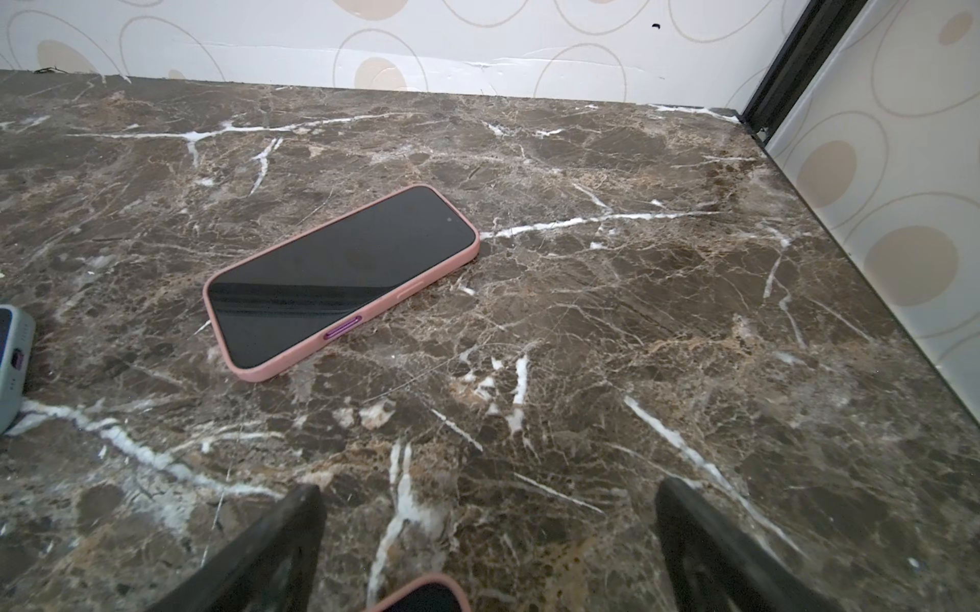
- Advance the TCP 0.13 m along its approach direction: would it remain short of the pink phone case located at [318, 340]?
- No
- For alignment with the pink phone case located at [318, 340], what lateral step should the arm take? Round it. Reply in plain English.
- With respect to the gripper tips, the lateral displacement of the pink phone case located at [318, 340] is 0.09 m to the left.
